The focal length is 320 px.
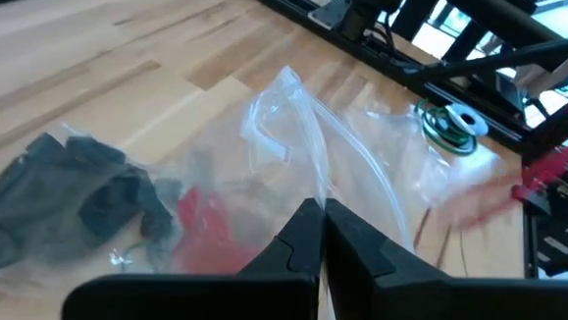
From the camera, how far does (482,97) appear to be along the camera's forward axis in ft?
1.879

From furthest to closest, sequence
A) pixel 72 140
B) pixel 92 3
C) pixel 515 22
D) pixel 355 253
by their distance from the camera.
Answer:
pixel 515 22 > pixel 92 3 > pixel 72 140 > pixel 355 253

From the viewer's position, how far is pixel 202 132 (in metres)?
0.367

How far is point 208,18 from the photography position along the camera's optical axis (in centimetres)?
51.7

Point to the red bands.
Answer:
[201,226]

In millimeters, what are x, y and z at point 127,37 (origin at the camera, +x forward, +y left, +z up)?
(429, 215, 167)

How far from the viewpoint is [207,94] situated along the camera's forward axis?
0.407 metres

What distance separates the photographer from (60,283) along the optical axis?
0.232 m

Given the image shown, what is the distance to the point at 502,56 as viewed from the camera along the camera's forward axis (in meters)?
0.474

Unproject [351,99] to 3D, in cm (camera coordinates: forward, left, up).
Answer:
(49.3, -10.5, 9.4)

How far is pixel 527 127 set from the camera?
53.1cm

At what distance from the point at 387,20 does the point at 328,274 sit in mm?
553

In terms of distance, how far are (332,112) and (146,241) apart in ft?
0.986

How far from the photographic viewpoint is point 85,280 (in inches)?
9.39

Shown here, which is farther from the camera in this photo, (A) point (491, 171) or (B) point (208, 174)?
(A) point (491, 171)

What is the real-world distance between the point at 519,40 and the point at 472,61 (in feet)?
0.777

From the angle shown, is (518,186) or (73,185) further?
(518,186)

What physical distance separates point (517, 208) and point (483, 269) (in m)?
0.143
